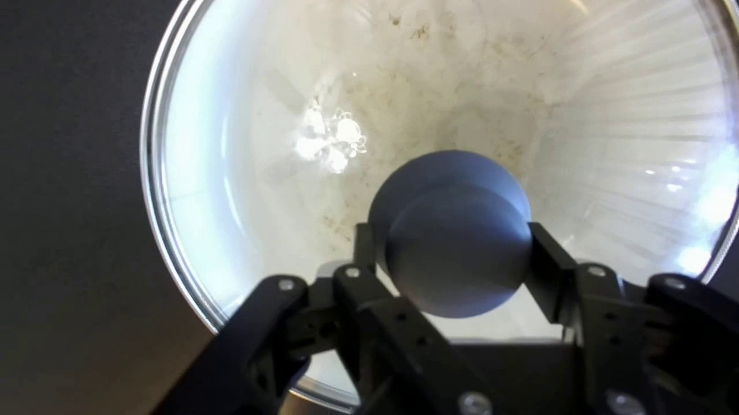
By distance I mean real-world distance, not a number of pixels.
What is the direct line distance between the point at (x=558, y=24) and the point at (x=103, y=268)?
32.6 cm
Ranking the point at (x=250, y=76) and the point at (x=103, y=268) by distance from the camera, which comes out farther?
the point at (x=103, y=268)
How much distance separates the camera from the point at (x=506, y=85)?
24.6 cm
Is the point at (x=280, y=32) nearer to the camera than the point at (x=144, y=287), or the other way round?
the point at (x=280, y=32)
What distance separates the point at (x=280, y=32) from the point at (x=144, y=287)?
19.8 cm
